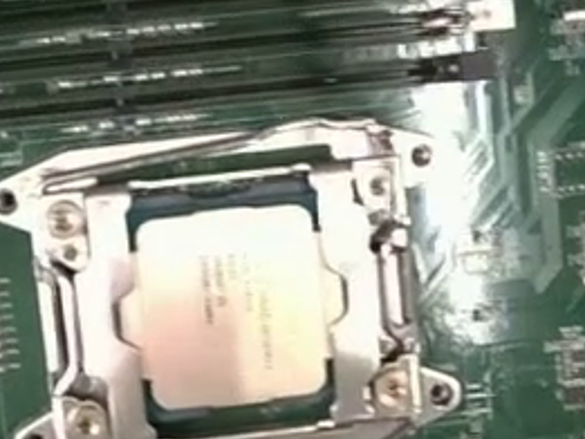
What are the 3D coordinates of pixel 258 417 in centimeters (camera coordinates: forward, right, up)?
(20.5, -0.8, -4.5)

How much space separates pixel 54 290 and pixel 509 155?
0.354 feet

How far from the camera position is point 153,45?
0.623 feet

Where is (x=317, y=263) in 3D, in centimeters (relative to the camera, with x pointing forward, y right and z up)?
(19.8, 0.5, -0.9)

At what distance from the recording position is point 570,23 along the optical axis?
8.30 inches

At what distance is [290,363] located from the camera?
19.9 centimetres

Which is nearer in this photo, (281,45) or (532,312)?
(281,45)

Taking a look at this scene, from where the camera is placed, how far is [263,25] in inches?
7.70

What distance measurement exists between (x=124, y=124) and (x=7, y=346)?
0.056 meters

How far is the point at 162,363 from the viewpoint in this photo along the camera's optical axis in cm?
19.4

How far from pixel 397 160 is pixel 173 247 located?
0.054m

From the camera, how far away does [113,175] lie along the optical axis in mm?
193

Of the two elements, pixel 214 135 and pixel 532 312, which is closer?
pixel 214 135

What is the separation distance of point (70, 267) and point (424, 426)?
0.297 ft

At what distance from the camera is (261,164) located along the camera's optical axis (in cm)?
19.9

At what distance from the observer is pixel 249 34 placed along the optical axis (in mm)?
195
